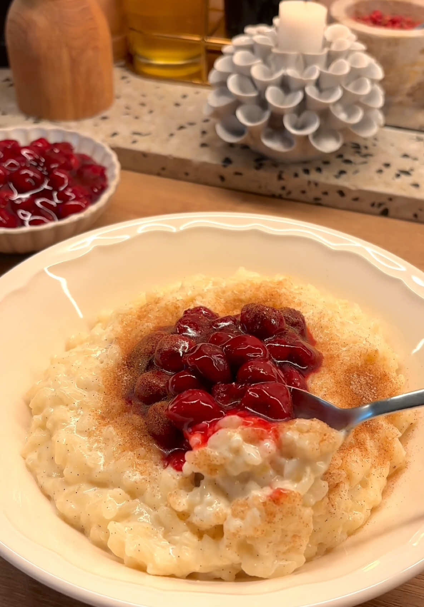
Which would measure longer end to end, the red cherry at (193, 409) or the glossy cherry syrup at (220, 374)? The glossy cherry syrup
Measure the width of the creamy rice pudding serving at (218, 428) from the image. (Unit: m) 0.154 metres
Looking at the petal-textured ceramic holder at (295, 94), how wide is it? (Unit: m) 0.109 metres
